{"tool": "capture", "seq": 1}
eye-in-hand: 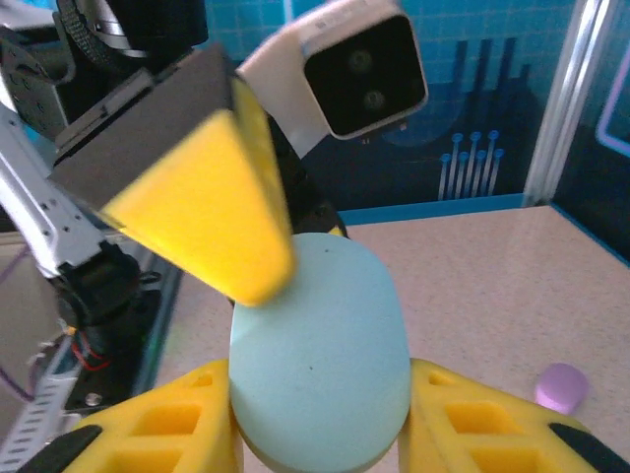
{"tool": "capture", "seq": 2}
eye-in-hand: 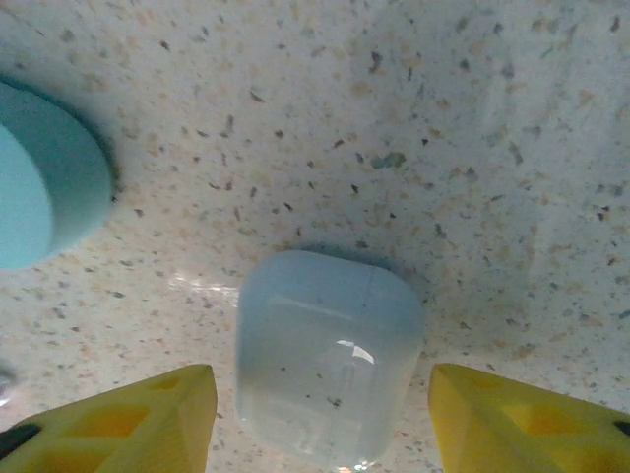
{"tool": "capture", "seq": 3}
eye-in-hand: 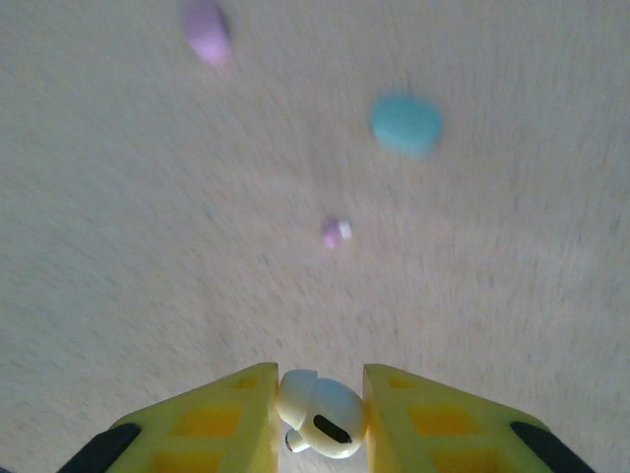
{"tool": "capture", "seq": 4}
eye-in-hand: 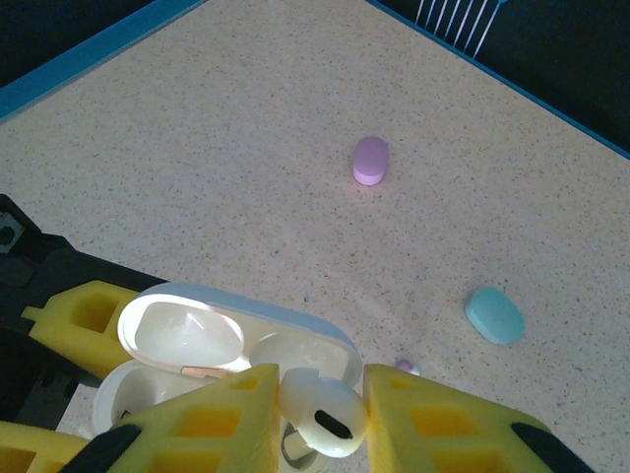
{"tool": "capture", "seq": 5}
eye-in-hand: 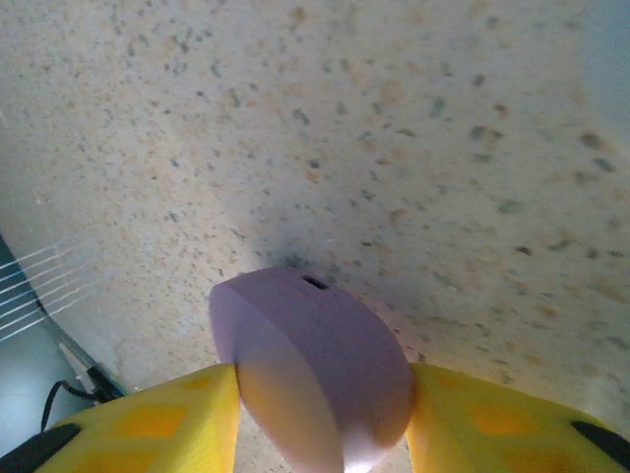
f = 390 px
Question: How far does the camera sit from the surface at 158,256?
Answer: 17.7cm

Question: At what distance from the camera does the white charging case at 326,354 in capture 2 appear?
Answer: 8.9cm

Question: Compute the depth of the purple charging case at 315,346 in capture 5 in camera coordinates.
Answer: 7.3cm

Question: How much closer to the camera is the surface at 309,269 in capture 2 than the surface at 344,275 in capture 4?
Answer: 33.5cm

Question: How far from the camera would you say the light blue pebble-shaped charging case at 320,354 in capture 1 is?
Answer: 8.2cm

